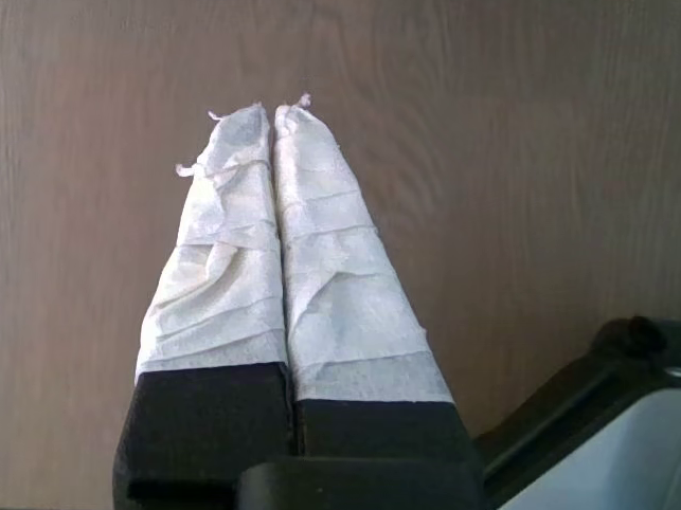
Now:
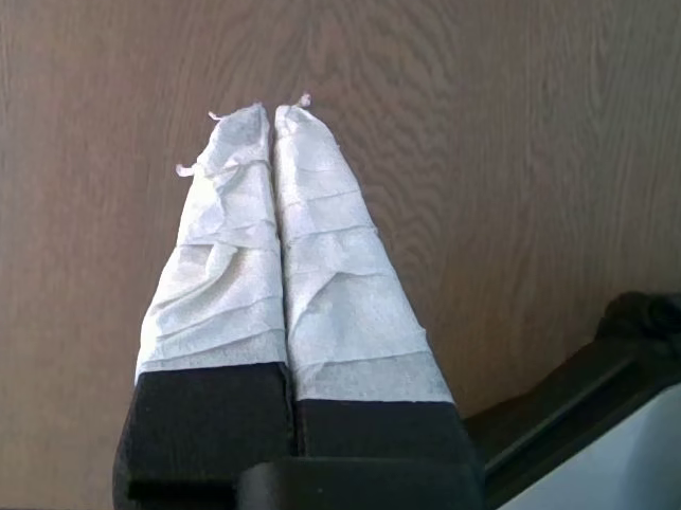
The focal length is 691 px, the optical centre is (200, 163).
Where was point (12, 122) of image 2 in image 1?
[17, 241]
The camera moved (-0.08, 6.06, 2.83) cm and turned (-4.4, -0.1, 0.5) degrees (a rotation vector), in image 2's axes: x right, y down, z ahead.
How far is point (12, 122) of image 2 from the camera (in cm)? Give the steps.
In image 1: (17, 241)
Lens distortion: small
Without the rotation = (17, 241) rotated by (4.4, 0.1, -0.5) degrees = (20, 189)
Disparity in y = 189 - 122 = 67 px
Pixels from centre = 189 - 163 = 26 px
Depth = (focal length × move down - pixels from centre × move ahead) / disparity = (691 × 6.06 - 26 × 2.83) / 67 = (4187.46 - 73.58) / 67 = 4113.88 / 67 = 61.4 cm
